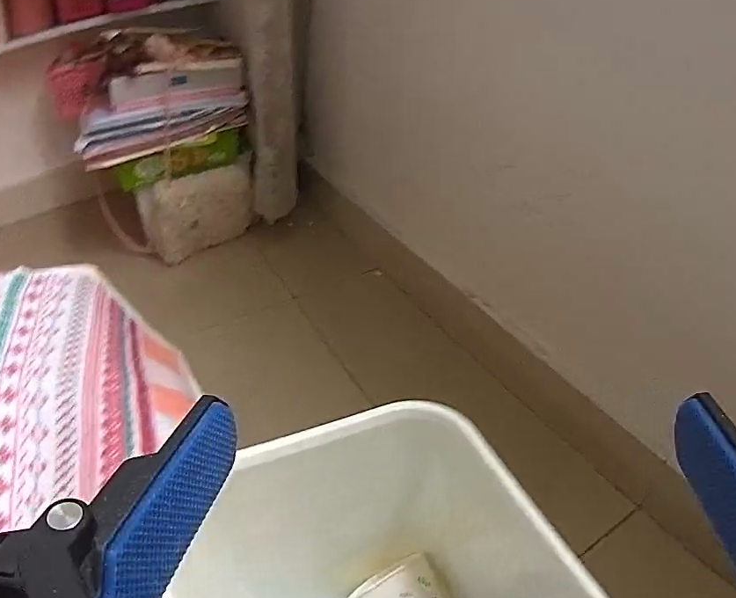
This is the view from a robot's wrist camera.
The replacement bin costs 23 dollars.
Question: What's the distance to the spot at column 402, row 591 from the camera position?
Answer: 43.1 centimetres

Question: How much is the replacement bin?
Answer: 23 dollars

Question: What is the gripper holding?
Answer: The gripper isn't holding anything.

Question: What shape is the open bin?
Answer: It is roughly rectangular with rounded corners.

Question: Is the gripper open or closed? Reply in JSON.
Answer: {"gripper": "open"}

